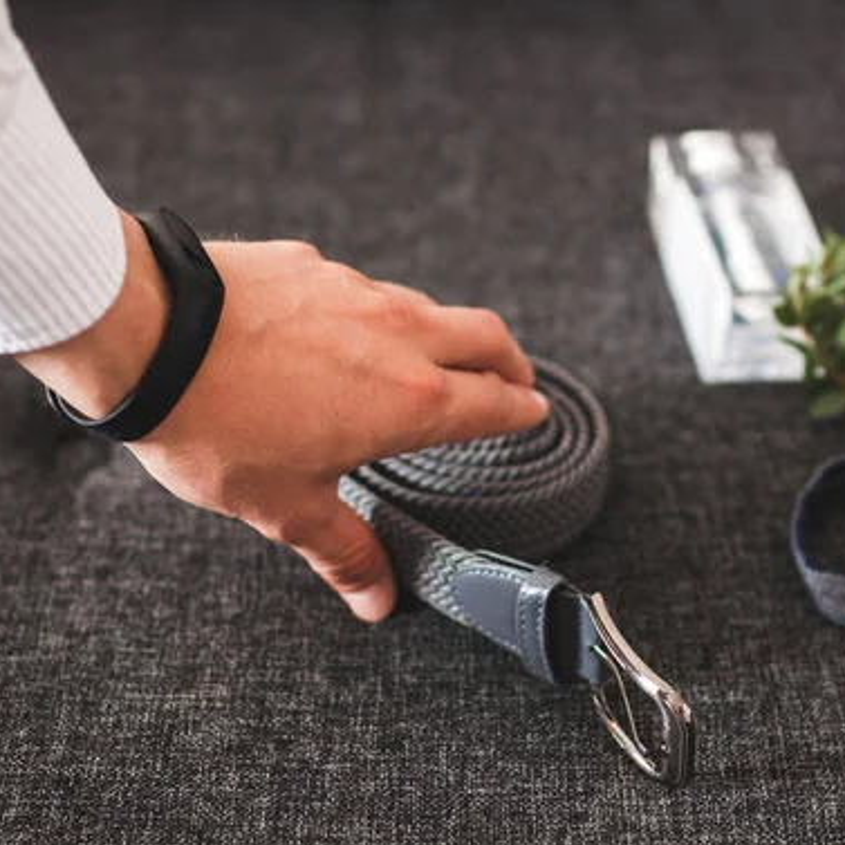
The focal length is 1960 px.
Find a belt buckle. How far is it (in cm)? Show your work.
Pixel: (657, 691)
Edge pixels: (586, 597), (682, 783)
Span in pixels = √((682 − 586)² + (783 − 597)²) = 209 px
Actual span ≈ 5.6 cm
Distance = focal length × actual span ÷ span in pixels = 1960 × 5.6 ÷ 209 = 52.5 cm
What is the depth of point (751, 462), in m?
0.652
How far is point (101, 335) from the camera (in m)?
0.496
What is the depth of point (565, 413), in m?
0.630
